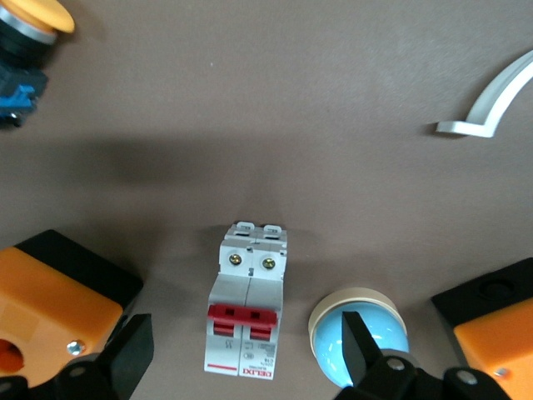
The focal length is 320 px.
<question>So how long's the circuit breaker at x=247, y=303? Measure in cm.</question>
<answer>Approx. 8.7 centimeters.</answer>
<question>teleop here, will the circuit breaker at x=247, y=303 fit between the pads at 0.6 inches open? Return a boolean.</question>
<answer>False</answer>
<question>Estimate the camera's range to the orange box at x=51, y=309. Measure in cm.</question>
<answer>Approx. 17.1 centimeters.</answer>
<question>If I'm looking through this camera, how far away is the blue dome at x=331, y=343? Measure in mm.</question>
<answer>Approx. 194 millimeters.</answer>
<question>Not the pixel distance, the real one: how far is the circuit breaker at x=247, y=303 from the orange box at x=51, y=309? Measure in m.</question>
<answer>Approx. 0.108 meters.</answer>
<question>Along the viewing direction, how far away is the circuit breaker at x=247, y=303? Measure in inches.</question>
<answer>Approx. 6.1 inches.</answer>
